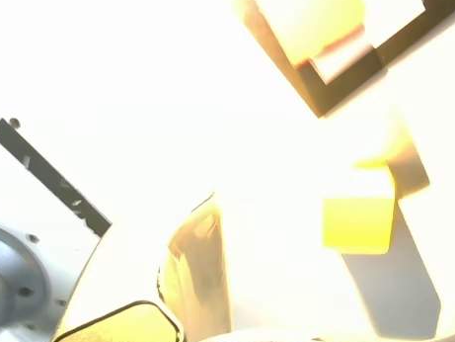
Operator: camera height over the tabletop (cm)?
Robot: 24.6
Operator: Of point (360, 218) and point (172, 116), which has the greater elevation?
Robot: point (360, 218)
